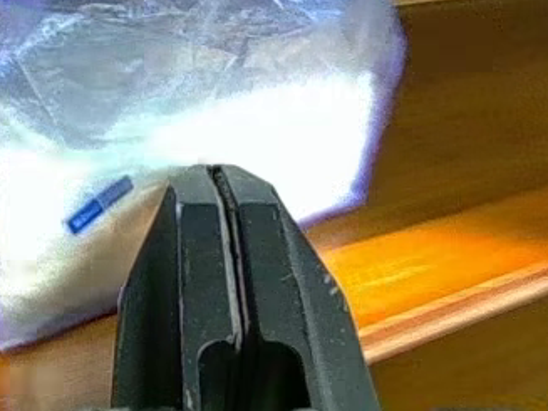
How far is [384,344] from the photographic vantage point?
0.13 meters

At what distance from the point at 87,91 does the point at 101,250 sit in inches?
1.09

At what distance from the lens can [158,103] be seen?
0.356 ft

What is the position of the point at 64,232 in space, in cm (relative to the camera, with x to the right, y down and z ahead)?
(-3.5, 0.5, 10.7)

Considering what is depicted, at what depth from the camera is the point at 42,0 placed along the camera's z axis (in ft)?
0.29

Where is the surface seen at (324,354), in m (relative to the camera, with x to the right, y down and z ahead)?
(0.005, 0.016, 0.074)

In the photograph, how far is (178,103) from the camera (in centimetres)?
11.1

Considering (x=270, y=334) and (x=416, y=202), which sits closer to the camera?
(x=270, y=334)

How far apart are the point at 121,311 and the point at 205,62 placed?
0.05 meters

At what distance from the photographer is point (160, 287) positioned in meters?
0.08

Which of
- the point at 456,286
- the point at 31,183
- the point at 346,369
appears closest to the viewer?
the point at 346,369

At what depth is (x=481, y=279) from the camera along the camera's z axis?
0.15 metres

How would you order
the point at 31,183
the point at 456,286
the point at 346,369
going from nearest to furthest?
the point at 346,369
the point at 31,183
the point at 456,286

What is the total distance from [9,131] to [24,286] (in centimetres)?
2.7

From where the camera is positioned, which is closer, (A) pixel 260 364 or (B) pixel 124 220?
(A) pixel 260 364

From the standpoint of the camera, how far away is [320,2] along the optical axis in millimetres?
122

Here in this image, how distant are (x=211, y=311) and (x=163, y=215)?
0.02 m

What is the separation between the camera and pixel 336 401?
2.79 inches

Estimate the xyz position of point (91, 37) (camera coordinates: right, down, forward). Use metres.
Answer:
(-0.026, -0.024, 0.092)

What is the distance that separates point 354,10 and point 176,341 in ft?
0.27

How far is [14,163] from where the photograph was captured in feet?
0.32

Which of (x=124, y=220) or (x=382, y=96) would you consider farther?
(x=382, y=96)

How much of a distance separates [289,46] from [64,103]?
4.4 centimetres
